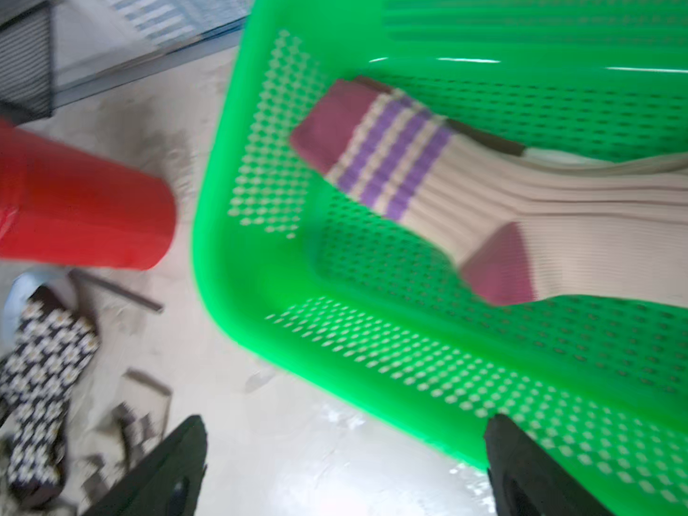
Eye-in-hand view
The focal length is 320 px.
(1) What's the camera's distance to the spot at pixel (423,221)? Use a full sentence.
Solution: Seen from the camera, the spot at pixel (423,221) lies at a depth of 9.1 inches.
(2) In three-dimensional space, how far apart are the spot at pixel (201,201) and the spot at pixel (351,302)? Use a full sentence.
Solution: distance from the spot at pixel (201,201) to the spot at pixel (351,302) is roughly 5.3 inches
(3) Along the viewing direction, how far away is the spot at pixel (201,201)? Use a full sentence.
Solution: The camera sees the spot at pixel (201,201) at a depth of 8.7 inches.
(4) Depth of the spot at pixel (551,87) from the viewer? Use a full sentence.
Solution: Looking through the camera, the spot at pixel (551,87) is about 9.2 inches away.
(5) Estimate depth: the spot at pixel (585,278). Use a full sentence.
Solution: The spot at pixel (585,278) is at a depth of 7.9 inches.
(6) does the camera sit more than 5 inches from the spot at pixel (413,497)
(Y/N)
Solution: Y
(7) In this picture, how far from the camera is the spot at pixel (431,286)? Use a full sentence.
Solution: The distance from the camera to the spot at pixel (431,286) is 9.9 inches.
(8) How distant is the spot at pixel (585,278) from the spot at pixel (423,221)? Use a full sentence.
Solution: As the crow flies, the spot at pixel (423,221) to the spot at pixel (585,278) is 4.2 inches.
